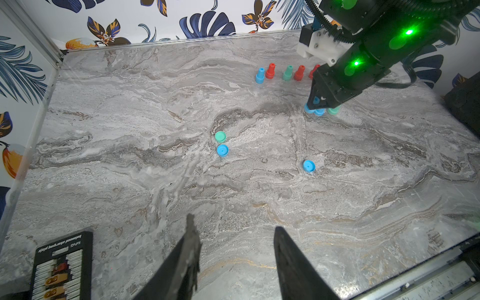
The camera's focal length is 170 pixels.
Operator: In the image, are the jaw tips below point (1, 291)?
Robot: no
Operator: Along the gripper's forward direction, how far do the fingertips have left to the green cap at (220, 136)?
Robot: 296 mm
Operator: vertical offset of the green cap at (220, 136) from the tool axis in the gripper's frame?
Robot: 82 mm down
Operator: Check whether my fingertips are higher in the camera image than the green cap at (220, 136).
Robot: no
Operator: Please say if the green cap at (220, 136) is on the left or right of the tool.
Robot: left
